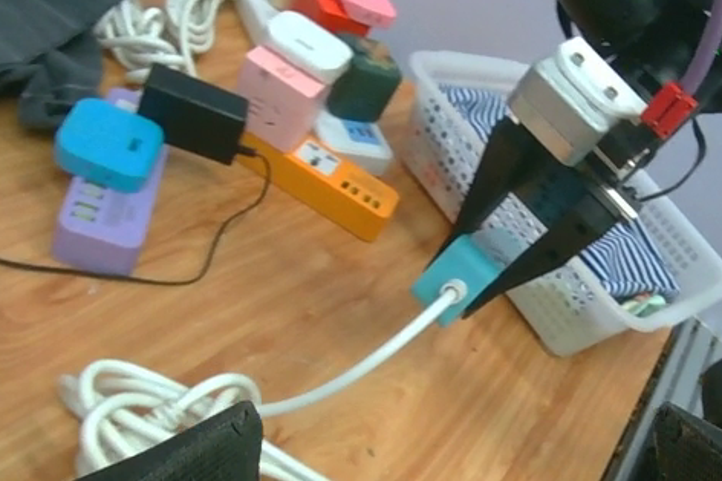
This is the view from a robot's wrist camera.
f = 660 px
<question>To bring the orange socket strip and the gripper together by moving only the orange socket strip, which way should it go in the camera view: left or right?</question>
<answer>right</answer>
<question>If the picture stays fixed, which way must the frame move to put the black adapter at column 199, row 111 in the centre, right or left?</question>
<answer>left</answer>
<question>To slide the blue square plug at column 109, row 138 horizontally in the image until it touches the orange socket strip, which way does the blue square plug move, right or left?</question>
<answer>right</answer>
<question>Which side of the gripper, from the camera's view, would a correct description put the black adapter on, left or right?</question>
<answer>left</answer>
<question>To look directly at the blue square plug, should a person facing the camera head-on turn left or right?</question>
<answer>right</answer>
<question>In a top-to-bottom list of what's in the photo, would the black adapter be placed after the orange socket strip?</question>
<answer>no</answer>
